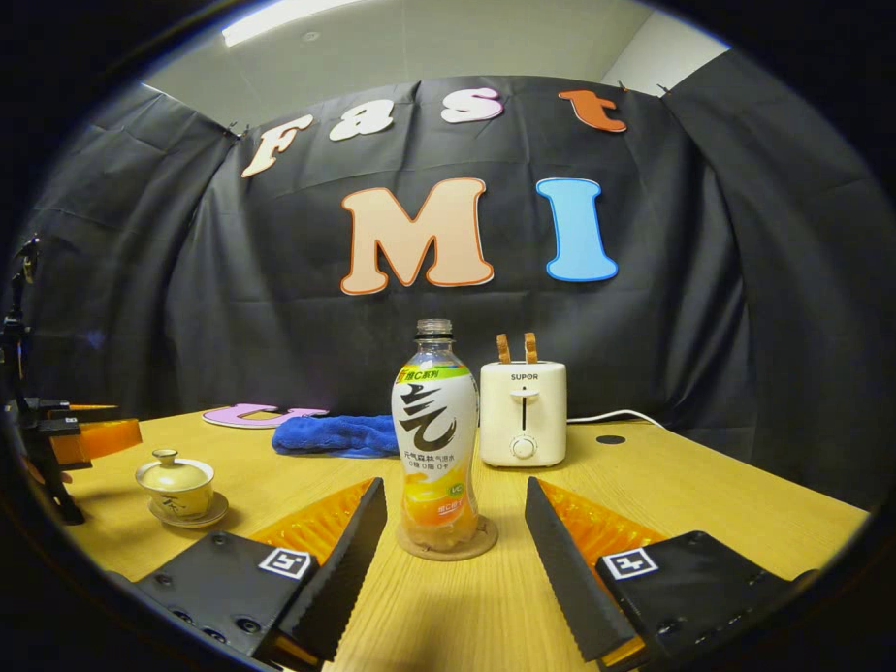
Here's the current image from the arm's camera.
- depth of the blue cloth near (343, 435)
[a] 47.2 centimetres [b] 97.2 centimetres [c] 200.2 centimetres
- a
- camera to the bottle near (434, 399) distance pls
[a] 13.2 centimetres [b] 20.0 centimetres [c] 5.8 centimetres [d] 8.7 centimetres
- b
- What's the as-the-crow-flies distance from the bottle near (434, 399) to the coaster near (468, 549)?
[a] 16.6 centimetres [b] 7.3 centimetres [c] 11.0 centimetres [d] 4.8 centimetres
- a
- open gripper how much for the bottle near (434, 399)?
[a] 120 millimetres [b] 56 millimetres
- b
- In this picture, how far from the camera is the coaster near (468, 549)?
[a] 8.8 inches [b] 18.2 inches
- a
